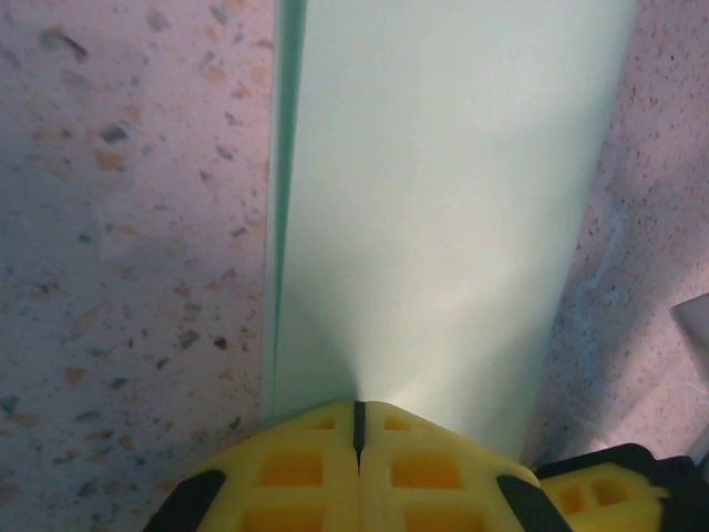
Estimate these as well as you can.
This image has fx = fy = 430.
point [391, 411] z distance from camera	82 millimetres
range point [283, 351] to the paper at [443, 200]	47 millimetres
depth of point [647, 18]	124 millimetres
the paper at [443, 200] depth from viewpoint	94 millimetres
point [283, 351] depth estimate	80 millimetres
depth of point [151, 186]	60 millimetres
